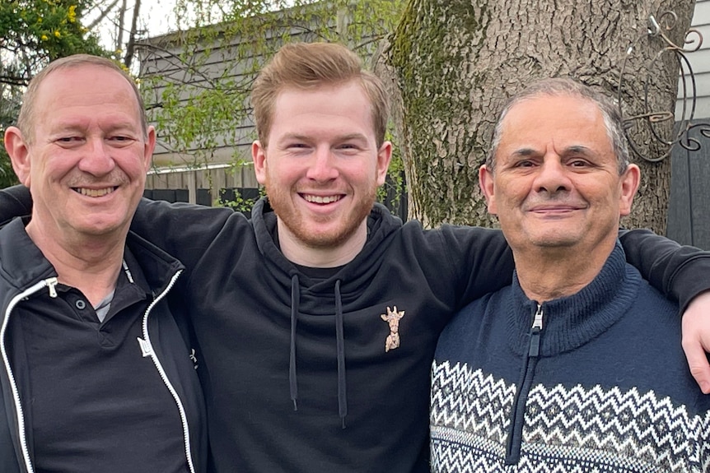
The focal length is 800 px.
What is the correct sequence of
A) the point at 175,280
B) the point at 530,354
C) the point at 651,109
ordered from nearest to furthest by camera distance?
the point at 530,354 < the point at 175,280 < the point at 651,109

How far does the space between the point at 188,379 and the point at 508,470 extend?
0.97 m

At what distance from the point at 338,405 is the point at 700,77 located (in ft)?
17.6

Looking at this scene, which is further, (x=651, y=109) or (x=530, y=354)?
(x=651, y=109)

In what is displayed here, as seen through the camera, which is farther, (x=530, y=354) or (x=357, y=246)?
(x=357, y=246)

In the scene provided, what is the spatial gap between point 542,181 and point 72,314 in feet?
4.49

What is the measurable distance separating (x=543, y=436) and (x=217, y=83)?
6.11m

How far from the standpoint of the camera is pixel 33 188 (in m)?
2.43

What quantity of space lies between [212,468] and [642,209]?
1.80 meters

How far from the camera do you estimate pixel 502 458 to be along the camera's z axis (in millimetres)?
2057

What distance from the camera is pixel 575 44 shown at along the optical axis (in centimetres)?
292

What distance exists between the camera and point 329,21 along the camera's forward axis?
8688 mm

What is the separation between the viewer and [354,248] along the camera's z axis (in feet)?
8.36

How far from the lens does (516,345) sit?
2166 millimetres

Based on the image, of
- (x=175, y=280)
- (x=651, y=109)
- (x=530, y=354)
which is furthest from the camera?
(x=651, y=109)

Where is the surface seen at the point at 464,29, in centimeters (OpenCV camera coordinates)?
(42, -80, 307)

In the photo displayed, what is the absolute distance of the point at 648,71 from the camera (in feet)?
9.68

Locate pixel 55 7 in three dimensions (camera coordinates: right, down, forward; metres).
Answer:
(-2.62, -2.01, 7.00)

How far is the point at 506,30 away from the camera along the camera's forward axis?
9.83 ft

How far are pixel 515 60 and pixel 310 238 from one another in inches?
44.3

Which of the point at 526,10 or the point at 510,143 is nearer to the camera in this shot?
the point at 510,143

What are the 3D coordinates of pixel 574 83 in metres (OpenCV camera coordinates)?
(0.61, -0.43, 2.23)

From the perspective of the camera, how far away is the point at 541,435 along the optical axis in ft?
6.57
